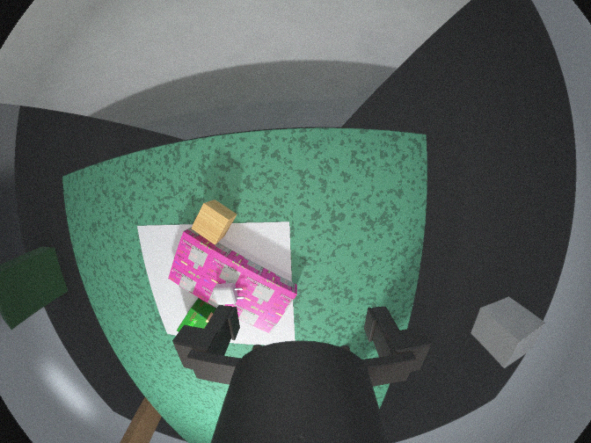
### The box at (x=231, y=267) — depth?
38.9 centimeters

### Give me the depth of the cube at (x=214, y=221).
35.7 centimeters

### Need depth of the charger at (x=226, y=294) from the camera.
37.3 centimeters

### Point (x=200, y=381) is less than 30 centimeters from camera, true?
no

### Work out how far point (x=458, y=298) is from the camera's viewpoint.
151.0 centimeters

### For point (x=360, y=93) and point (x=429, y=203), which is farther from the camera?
point (x=429, y=203)

